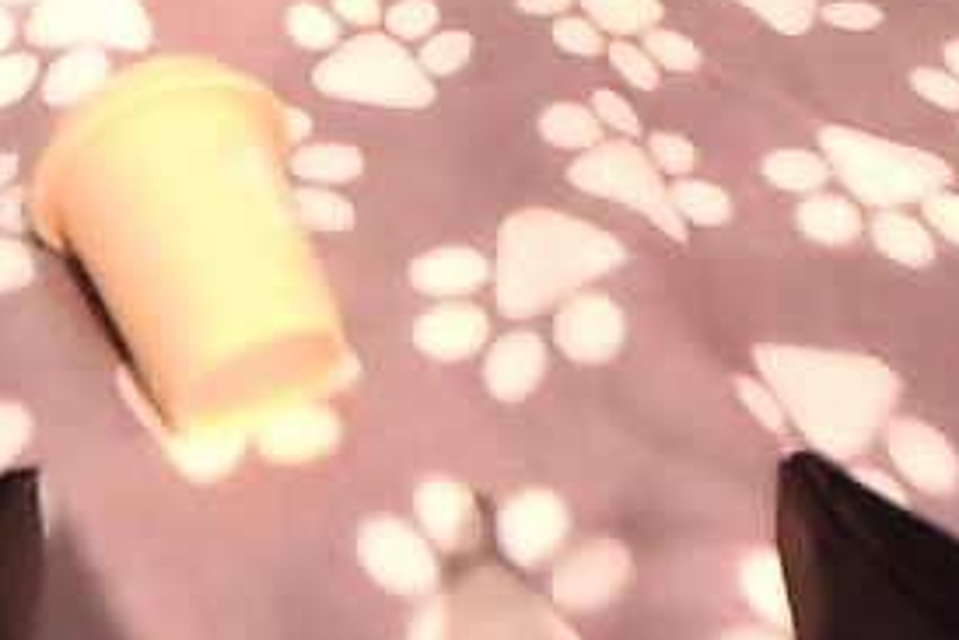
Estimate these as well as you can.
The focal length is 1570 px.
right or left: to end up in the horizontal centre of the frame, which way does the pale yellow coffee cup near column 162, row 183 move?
right
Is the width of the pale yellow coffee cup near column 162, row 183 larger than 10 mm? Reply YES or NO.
YES
